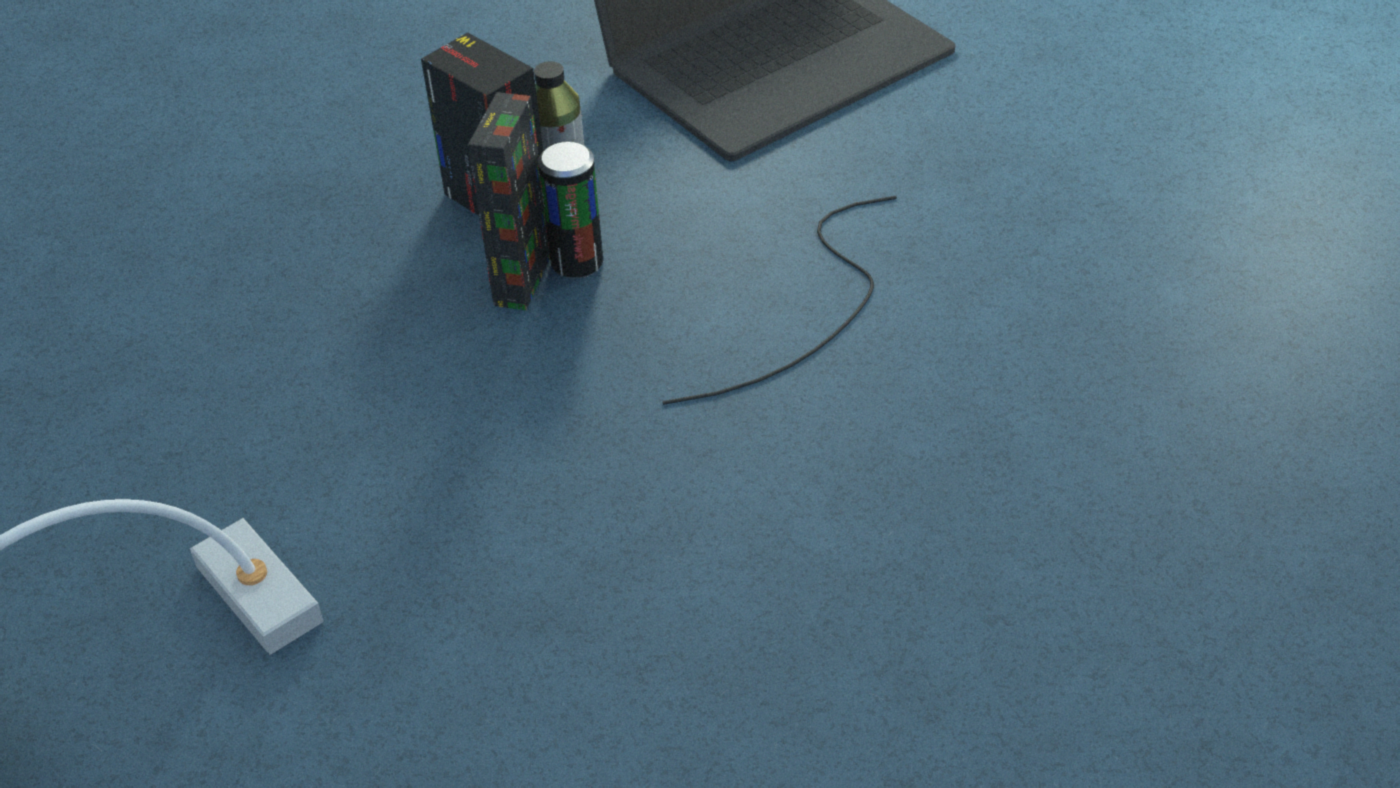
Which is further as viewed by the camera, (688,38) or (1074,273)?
(688,38)

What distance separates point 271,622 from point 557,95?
644 millimetres

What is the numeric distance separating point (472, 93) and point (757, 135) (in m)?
0.339

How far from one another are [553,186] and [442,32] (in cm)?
49.6

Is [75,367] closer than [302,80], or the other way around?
[75,367]

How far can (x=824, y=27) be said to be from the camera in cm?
199.0

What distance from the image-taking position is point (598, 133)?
1.880 metres

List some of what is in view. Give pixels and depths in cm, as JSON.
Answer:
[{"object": "box", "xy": [510, 199], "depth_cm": 158.1}, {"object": "can", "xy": [571, 209], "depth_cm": 164.3}]

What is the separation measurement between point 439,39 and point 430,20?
44mm

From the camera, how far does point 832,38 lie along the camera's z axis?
6.474 ft

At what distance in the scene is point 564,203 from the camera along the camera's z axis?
1.638 m

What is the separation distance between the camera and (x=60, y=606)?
1.436m

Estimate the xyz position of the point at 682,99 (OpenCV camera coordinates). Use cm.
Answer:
(-1.9, -32.5, 190.0)

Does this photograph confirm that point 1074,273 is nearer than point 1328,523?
No

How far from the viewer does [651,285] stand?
1.699 metres

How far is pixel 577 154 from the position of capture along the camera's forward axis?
1.633 m

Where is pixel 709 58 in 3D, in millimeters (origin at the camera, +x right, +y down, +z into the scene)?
(11, -381, 1953)

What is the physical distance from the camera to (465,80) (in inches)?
65.43
